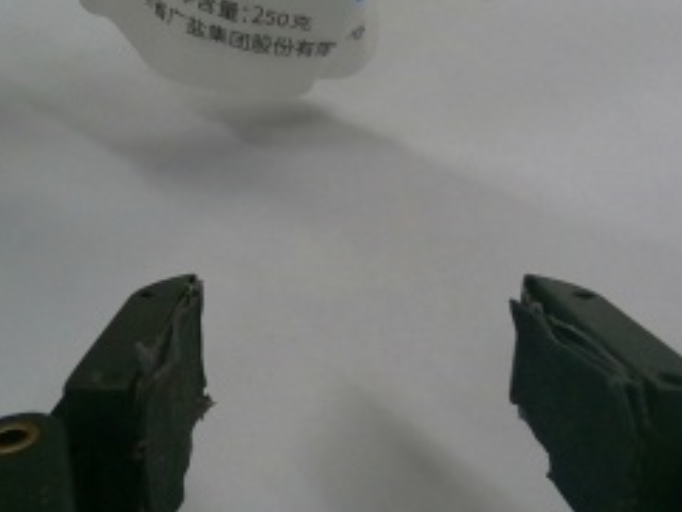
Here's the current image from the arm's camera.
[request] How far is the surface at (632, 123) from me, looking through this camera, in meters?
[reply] 0.210 meters.
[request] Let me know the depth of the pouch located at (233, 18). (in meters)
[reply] 0.168 meters.
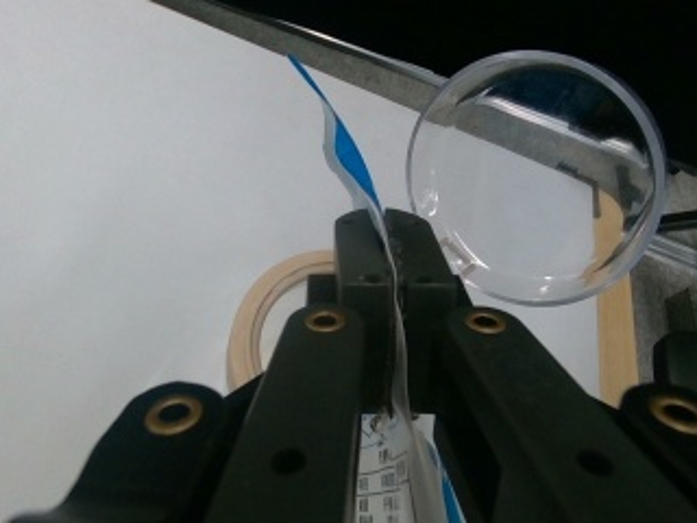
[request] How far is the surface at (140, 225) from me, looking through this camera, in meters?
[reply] 0.270 meters.
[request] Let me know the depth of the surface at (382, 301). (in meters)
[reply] 0.090 meters.
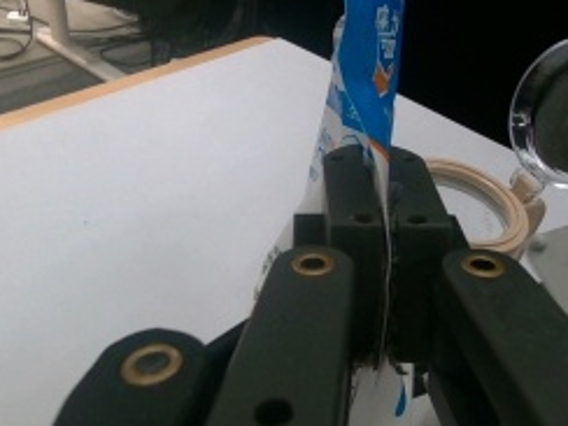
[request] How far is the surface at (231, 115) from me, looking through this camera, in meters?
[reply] 0.478 meters.
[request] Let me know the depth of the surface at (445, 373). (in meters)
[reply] 0.079 meters.
